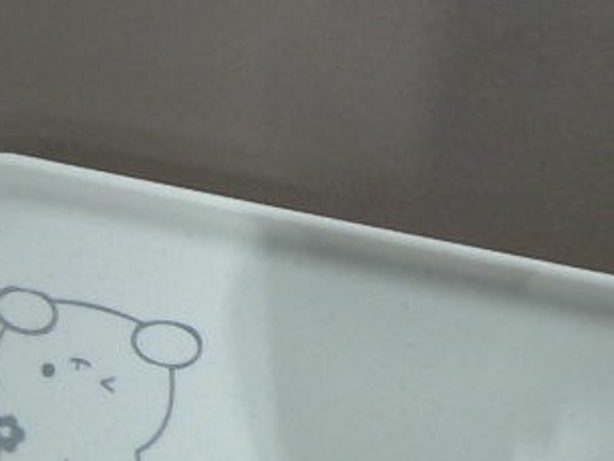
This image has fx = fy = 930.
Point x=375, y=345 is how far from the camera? roughly 9.3 in
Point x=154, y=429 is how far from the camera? roughly 9.9 in
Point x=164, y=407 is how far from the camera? roughly 9.9 in
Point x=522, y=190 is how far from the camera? roughly 9.0 in
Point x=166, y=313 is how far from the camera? roughly 9.8 in
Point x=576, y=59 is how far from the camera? roughly 8.9 in
